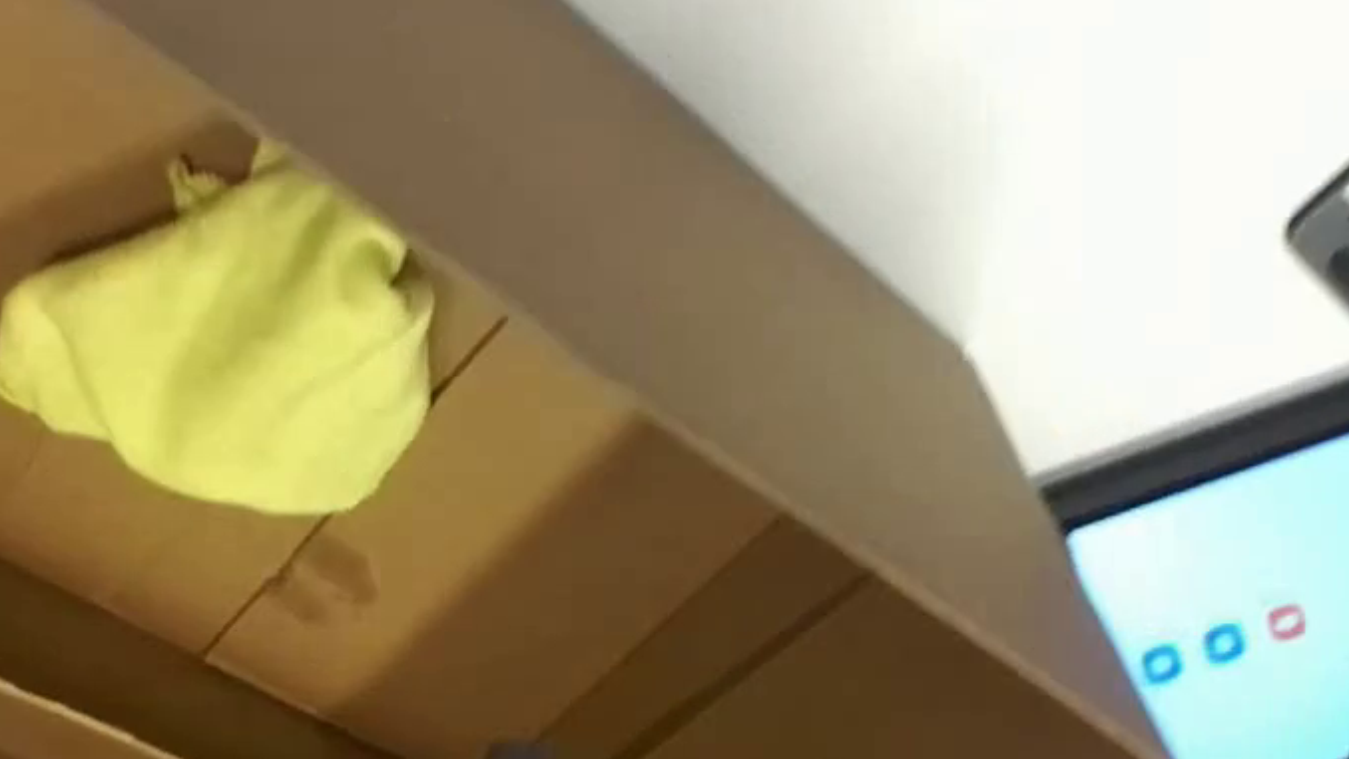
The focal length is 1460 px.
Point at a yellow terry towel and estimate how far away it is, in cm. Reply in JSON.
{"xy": [212, 347], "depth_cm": 55.8}
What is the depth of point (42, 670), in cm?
68.8
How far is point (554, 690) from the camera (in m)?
0.80
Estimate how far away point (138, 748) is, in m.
0.69
